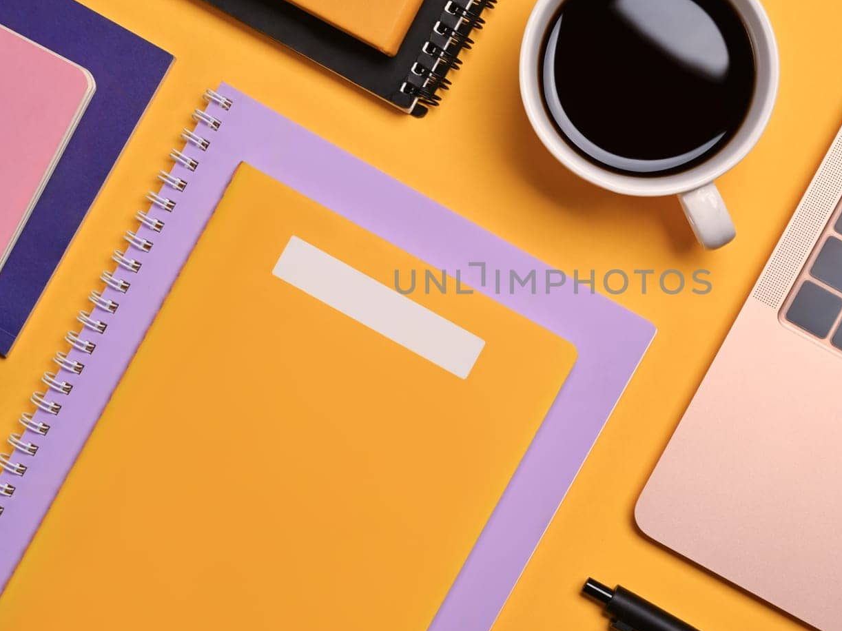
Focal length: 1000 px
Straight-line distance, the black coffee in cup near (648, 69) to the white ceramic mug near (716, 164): 1.8 in.
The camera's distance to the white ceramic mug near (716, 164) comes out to 12.9 in.
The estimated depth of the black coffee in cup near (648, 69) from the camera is 13.7 in.
